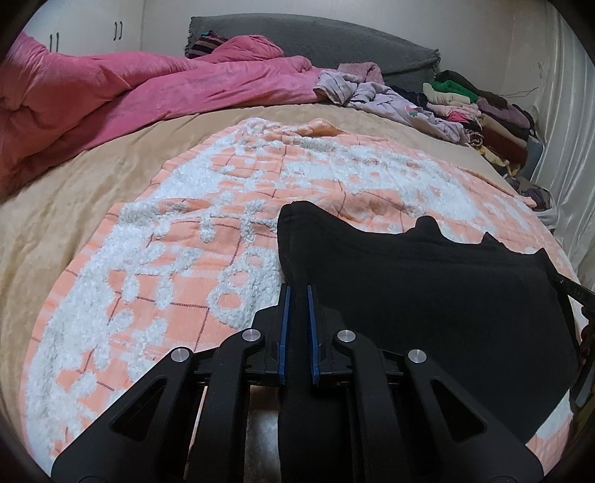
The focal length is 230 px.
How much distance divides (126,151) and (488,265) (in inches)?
23.12

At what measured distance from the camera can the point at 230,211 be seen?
0.650ft

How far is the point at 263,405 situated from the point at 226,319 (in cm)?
5.9

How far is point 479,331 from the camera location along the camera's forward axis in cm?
12.8

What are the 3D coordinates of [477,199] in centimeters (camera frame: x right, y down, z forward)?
(36.4, -7.5, 35.2)

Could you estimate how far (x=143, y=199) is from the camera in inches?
8.12

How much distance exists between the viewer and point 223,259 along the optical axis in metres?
0.169

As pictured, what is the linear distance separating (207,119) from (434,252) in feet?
1.819

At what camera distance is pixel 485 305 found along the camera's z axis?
14.2cm

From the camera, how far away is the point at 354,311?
5.35 inches

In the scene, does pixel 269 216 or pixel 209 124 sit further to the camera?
pixel 209 124

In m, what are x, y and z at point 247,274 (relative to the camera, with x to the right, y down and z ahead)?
(-0.036, 0.028, 0.164)

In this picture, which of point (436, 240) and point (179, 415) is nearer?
point (179, 415)

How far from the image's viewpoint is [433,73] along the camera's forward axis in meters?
1.318

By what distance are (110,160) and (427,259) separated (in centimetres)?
49.2

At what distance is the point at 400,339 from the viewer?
0.410 feet

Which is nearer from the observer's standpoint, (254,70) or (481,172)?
(481,172)

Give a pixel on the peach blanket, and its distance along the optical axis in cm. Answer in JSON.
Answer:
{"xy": [167, 260], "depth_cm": 16.0}
